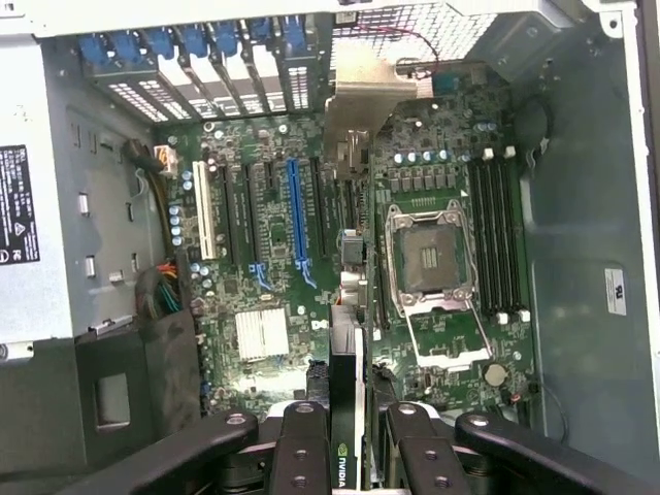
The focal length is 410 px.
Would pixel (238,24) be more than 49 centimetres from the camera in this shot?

no

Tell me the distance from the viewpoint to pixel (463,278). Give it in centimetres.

37.1 centimetres

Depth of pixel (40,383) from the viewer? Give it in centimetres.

22.0 centimetres

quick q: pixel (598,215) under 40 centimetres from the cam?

yes

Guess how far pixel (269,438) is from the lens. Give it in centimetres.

9.7 centimetres

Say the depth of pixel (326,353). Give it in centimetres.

37.0 centimetres

